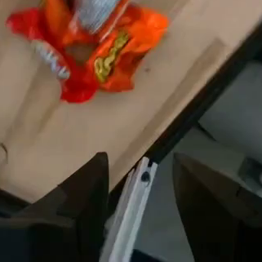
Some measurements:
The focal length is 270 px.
For the dark frame rail at (208, 96), what's the left/right correction for the gripper?
a: 7.8 centimetres to the left b: 7.8 centimetres to the right
Answer: b: 7.8 centimetres to the right
Advance the TCP 20 centimetres along its approach direction: would it remain short of the dark frame rail at (208, 96)?
a: Yes b: No
Answer: b: No
